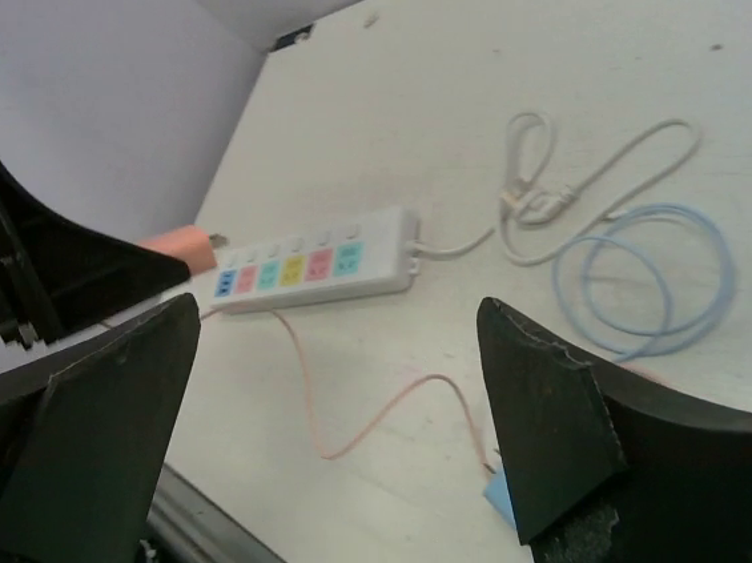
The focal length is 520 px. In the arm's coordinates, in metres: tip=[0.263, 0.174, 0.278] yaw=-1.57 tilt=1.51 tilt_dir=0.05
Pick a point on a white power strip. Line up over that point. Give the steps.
White power strip: at (356, 257)
Spot straight below the gripper: (627, 467)
Offset right in the image ~ -0.187 m
Offset up in the image ~ 0.215 m
Image right, in the arm's axes = (cos(yaw), sin(yaw)) = (cos(-1.57), sin(-1.57)) = (0.001, -1.000)
Image up, in the arm's axes = (-sin(yaw), cos(yaw)) = (1.000, 0.001)
Move = offset right * image right + offset up * image up = -0.187 * (0.001, -1.000) + 0.215 * (1.000, 0.001) = (0.215, 0.187) m
Goal = tip + move = (0.263, 0.174) + (0.215, 0.187) = (0.478, 0.361) m
Distance to move = sqrt(0.215**2 + 0.187**2) = 0.285 m
Lined up already (within 0.02 m)? 0.285 >= 0.02, so no
